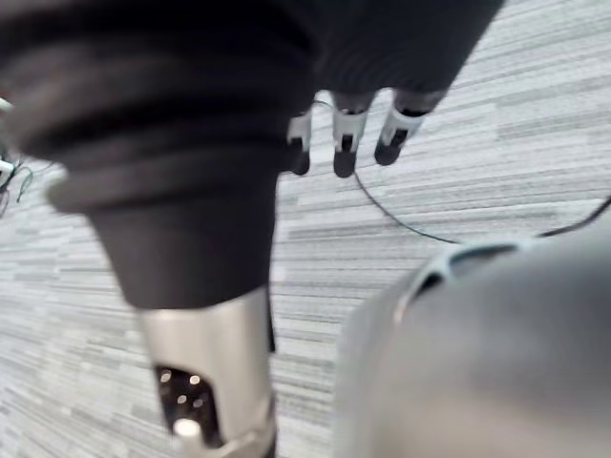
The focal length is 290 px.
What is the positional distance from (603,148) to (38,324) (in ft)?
5.629

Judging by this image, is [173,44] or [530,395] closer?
[173,44]

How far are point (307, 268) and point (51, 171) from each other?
57.11 inches

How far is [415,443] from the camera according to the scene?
170 millimetres

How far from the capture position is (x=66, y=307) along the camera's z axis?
3.404 feet

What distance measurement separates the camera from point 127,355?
844 millimetres

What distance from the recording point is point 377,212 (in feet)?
2.103

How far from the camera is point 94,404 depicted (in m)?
0.861

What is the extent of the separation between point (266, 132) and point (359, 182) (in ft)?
2.141

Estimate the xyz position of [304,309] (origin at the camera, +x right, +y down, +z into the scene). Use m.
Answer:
(0.014, 0.162, 0.665)

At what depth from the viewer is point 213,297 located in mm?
50

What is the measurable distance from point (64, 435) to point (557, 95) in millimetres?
1553

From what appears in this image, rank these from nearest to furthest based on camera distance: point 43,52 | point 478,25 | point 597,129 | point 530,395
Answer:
point 43,52, point 478,25, point 530,395, point 597,129

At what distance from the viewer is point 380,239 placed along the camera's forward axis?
624mm

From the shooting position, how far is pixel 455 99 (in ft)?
2.025

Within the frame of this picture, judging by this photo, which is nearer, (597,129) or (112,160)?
(112,160)

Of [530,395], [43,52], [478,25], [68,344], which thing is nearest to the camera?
[43,52]

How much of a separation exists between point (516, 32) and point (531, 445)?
783 mm

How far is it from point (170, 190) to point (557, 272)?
0.561 ft

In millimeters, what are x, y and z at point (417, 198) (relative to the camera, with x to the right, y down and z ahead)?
(252, -86, 606)

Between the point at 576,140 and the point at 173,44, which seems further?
the point at 576,140

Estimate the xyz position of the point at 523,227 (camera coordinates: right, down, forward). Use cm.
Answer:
(40.0, -2.2, 50.9)

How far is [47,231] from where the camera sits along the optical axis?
1245 millimetres
